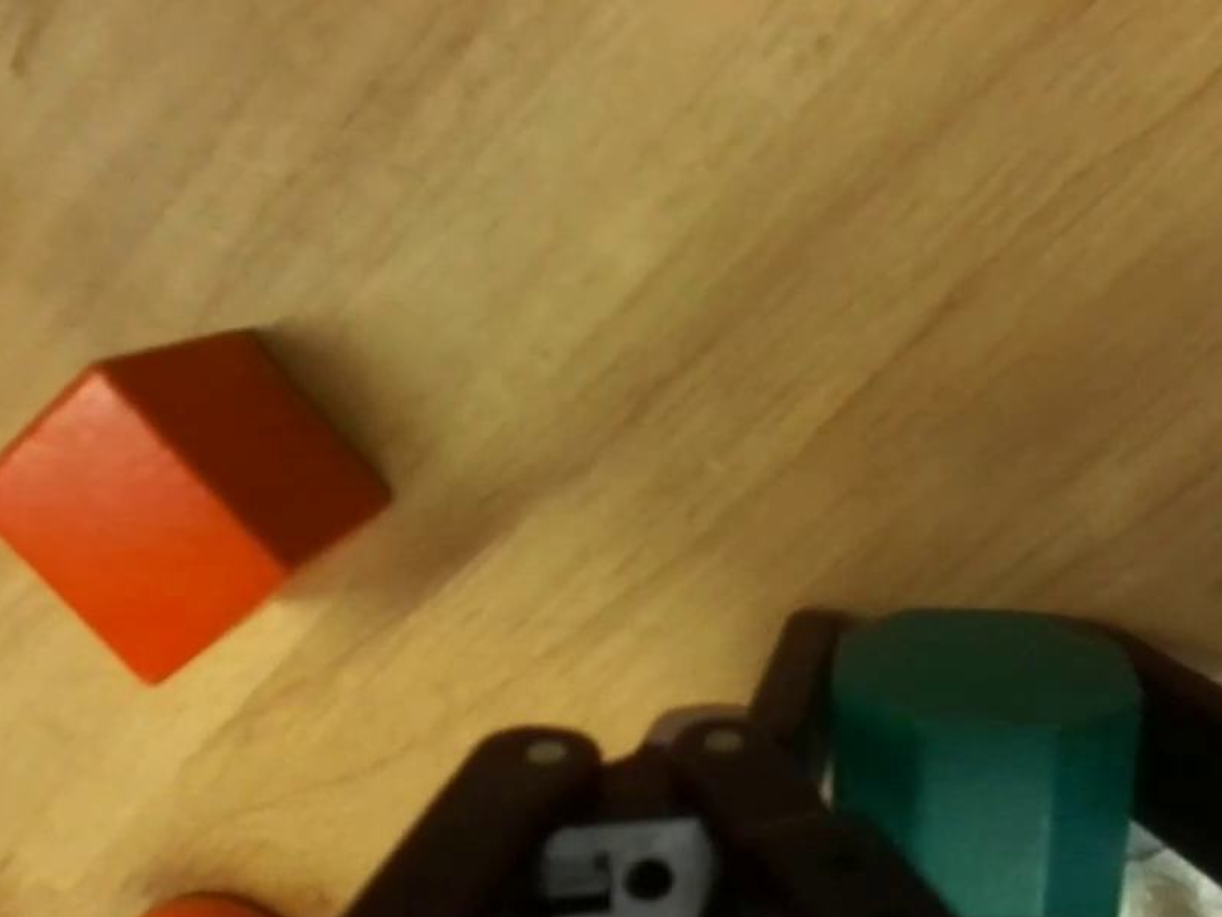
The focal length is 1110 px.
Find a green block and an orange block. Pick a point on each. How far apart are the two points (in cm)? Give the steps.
Green block: at (988, 762), depth ≈ 12.9 cm
Orange block: at (175, 504), depth ≈ 13.2 cm
Offset across the image ≈ 10.0 cm
Depth offset = 13.2 - 12.9 = 0.3 cm
Total distance = √(offset across the image² + depth offset²) = √(10.0² + 0.3²) = 10.0 cm
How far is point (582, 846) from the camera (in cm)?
11.3
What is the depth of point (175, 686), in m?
0.179
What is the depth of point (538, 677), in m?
0.171
